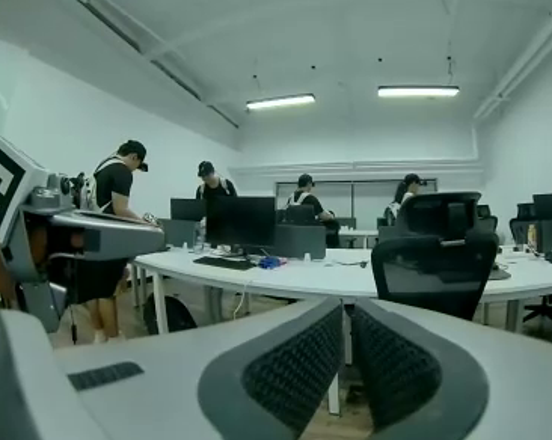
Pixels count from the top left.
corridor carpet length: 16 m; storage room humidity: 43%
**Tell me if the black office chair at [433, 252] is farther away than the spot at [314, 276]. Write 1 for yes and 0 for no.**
0

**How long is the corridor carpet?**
The corridor carpet is 16 m long.

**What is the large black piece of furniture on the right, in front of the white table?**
It is a black office chair with a headrest.

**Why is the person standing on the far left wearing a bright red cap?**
The cap is black, not red.

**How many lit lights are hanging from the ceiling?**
There are two lit lights on the ceiling.

